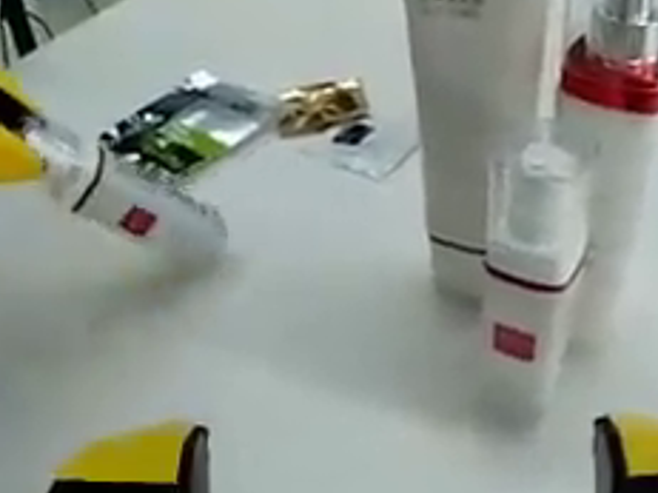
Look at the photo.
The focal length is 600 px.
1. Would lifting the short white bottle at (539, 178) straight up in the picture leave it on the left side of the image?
No
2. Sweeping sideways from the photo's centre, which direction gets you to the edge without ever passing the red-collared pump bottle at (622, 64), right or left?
Left
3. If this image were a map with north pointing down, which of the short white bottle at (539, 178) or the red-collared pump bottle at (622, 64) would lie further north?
The short white bottle
